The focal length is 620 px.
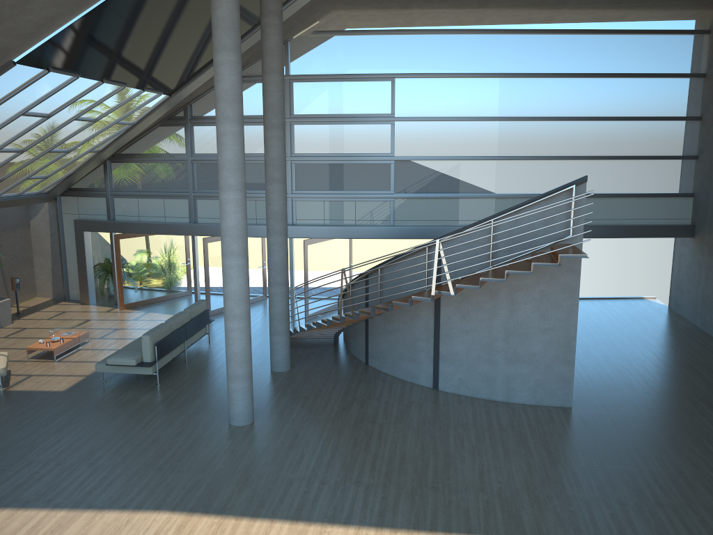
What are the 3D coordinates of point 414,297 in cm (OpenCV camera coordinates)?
(86, 45, 912)

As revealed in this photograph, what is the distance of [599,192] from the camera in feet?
48.4

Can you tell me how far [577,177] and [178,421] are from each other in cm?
1055

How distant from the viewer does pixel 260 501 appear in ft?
23.6

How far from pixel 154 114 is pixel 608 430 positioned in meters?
11.3

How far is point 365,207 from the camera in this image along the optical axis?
14.7m

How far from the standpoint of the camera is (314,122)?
47.5 feet

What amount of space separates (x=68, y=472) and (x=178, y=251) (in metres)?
9.92

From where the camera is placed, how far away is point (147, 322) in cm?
1483

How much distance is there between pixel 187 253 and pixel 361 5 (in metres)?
8.23

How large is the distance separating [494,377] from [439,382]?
0.97 meters

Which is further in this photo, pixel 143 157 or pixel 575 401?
pixel 143 157

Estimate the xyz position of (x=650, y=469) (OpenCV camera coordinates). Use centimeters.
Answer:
(376, 258, 789)

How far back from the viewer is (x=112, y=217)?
16.1m

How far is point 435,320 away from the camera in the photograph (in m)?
10.3

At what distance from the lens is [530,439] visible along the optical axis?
28.6 feet

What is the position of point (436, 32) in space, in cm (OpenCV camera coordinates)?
(181, -529, 1391)

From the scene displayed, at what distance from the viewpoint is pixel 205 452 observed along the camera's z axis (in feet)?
27.4

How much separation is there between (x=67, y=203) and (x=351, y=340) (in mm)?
9218

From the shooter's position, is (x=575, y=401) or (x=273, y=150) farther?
(x=273, y=150)

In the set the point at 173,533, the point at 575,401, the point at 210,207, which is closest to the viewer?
the point at 173,533

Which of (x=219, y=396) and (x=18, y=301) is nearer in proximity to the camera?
(x=219, y=396)

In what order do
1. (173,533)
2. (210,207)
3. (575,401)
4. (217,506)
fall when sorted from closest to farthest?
(173,533)
(217,506)
(575,401)
(210,207)
